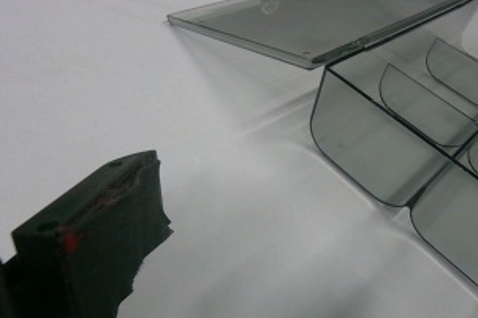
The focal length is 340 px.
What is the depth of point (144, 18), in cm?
22.1
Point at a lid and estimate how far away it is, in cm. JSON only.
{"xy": [309, 22], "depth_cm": 25.6}
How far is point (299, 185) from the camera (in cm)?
15.8
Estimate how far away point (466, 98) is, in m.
0.23
